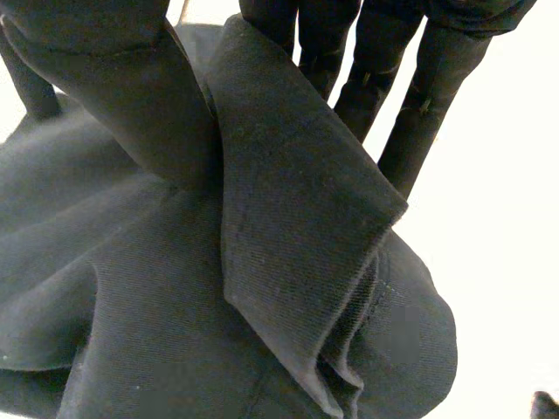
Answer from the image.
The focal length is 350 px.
i need the depth for the spot at (475, 125)
Roughly is fine. Don't use digits. Answer: fifty-seven centimetres
What distance is the spot at (478, 243) from the camera at? Roughly is fine. Don't use digits. Answer: fifty-nine centimetres
Looking at this photo, would you say the spot at (420, 222) is nearer to the camera than the spot at (543, 356)? Answer: no
How far away does the spot at (553, 154) sit from the point where this was shot? Roughly is fine. Don't use digits. Answer: fifty-two centimetres
